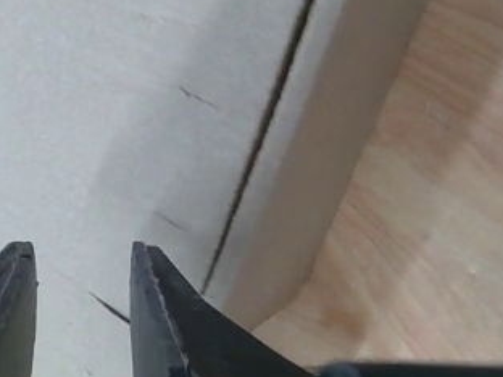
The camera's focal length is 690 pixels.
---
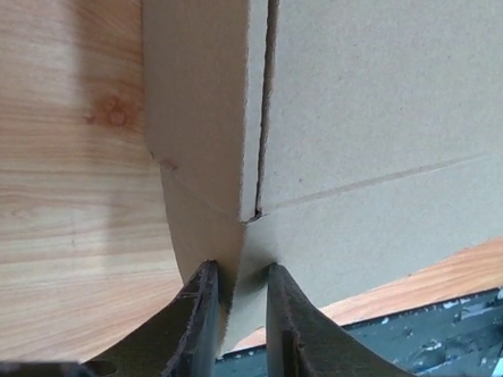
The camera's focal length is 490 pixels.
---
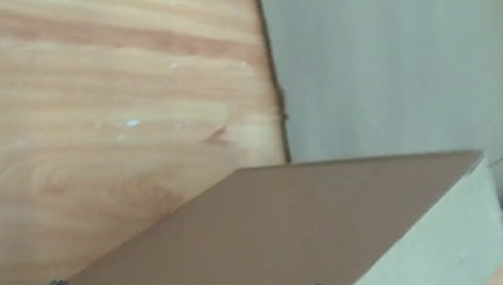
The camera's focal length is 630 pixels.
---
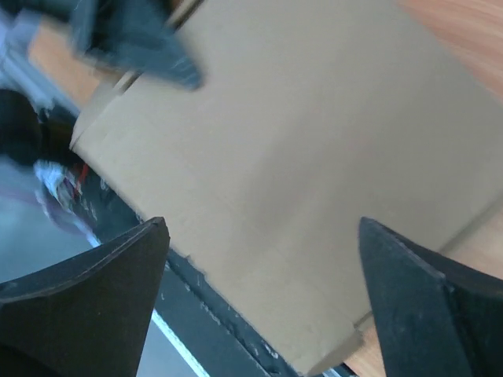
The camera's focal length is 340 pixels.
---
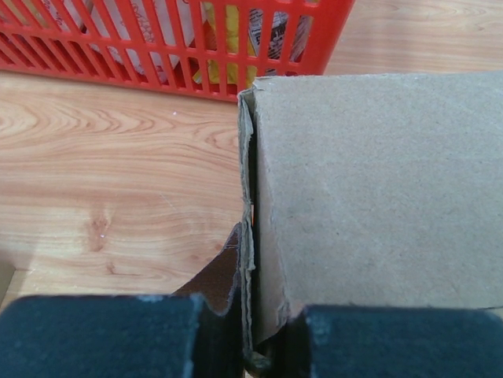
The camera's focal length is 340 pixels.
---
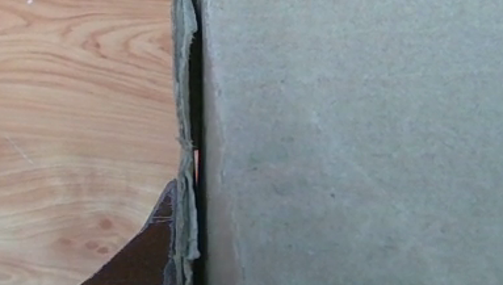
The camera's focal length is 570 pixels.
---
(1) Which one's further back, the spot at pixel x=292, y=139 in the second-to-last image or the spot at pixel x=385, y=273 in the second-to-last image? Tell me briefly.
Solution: The spot at pixel x=292, y=139 in the second-to-last image is more distant.
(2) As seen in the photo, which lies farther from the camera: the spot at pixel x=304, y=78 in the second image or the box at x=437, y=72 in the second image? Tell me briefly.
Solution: My answer is the box at x=437, y=72 in the second image.
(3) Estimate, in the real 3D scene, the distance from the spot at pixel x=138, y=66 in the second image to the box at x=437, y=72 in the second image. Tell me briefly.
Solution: They're about 9.1 cm apart.
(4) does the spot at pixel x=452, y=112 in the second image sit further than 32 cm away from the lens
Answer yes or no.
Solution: no
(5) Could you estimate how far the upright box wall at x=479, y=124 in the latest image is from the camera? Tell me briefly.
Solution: 8.1 cm or so.
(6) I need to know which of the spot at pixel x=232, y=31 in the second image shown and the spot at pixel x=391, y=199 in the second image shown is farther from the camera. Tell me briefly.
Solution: That would be the spot at pixel x=391, y=199 in the second image shown.
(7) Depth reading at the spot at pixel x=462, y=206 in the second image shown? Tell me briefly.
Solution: Approximately 19.6 cm.
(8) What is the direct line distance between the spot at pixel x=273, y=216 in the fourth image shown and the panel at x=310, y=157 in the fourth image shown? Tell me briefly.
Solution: Somewhere around 4.8 cm.
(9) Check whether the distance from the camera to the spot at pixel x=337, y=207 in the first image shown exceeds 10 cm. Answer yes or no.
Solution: yes
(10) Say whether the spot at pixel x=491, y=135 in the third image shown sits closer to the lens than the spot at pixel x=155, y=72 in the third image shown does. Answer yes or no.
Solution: no
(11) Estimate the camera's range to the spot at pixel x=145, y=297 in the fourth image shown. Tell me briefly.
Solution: Close to 12.4 cm.
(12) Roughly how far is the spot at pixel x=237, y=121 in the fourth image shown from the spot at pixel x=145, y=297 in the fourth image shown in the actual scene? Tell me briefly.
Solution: Estimated: 14.3 cm.
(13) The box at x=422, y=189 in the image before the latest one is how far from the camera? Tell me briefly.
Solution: Somewhere near 8.6 cm.
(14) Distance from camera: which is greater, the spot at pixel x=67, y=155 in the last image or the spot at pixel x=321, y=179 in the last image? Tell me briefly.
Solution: The spot at pixel x=67, y=155 in the last image.
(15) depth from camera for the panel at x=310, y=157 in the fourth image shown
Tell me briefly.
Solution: Depth: 23.0 cm.
